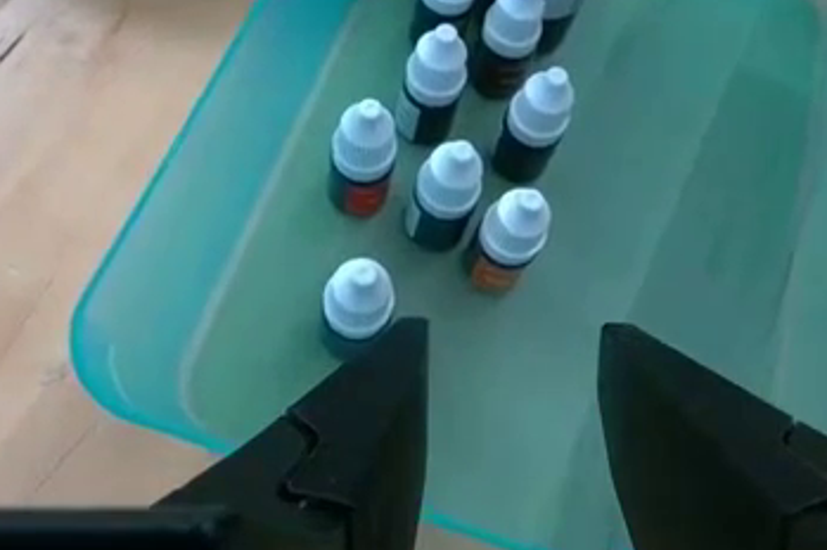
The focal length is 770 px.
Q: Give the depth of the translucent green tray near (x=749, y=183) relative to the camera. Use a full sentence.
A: The z-distance from the camera to the translucent green tray near (x=749, y=183) is 26.8 cm.
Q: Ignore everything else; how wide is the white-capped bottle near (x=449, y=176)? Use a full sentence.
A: To fit around the white-capped bottle near (x=449, y=176), the fingers should spread 1.7 cm.
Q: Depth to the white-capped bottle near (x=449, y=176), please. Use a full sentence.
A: The picture puts the white-capped bottle near (x=449, y=176) at a depth of 20.7 cm.
